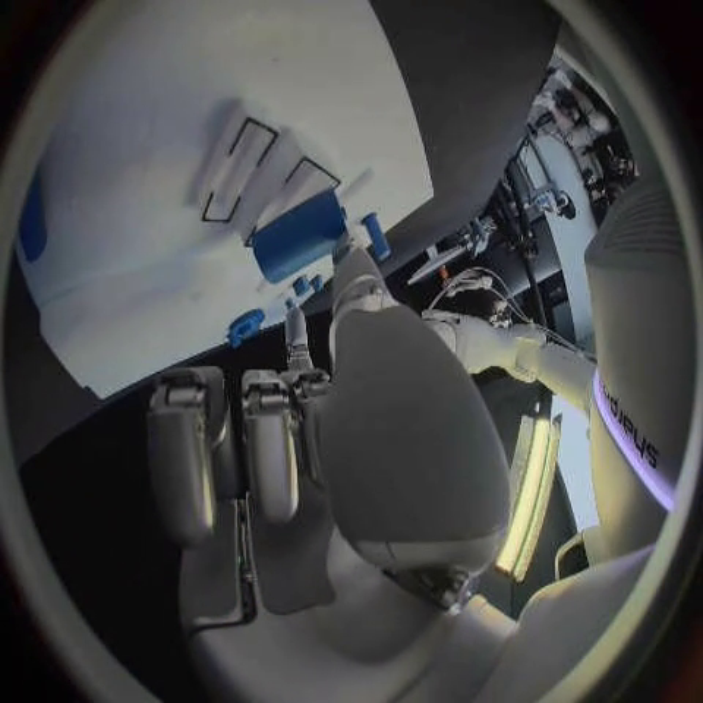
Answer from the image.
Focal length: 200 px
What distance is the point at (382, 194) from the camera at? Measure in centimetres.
18.5 cm
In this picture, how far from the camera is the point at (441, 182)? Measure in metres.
0.216 m
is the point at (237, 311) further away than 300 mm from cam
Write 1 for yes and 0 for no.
0
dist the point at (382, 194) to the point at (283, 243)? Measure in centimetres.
13.5 cm
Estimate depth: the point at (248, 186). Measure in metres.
0.084 m
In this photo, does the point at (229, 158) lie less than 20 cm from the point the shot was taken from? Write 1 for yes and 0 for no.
1
